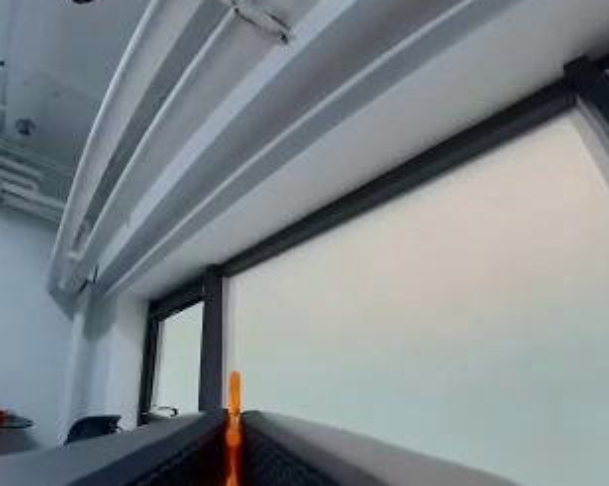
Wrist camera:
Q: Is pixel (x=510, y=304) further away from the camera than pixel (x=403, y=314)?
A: No
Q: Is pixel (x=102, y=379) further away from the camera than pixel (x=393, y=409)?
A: Yes
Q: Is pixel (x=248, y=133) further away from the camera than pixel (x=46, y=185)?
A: No
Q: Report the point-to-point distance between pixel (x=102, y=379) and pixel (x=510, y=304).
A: About 229.3 cm
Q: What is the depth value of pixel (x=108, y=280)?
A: About 206.0 cm
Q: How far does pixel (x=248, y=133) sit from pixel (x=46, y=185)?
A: About 247.9 cm
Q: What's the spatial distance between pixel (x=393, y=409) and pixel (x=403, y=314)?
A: About 26.6 cm
